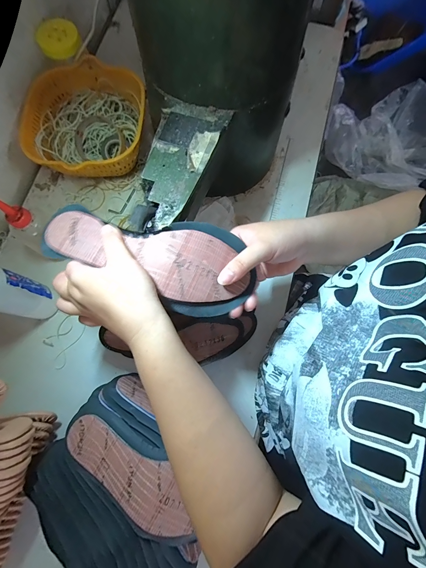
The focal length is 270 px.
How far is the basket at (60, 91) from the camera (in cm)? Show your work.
Edges: (20, 115), (144, 115)
Physical size ≈ 23.0 cm
Size in the image = 144 − 20 = 124 px
Distance from the camera = focal length × physical size / size in the image = 270 × 23.0 / 124 = 50.1 cm
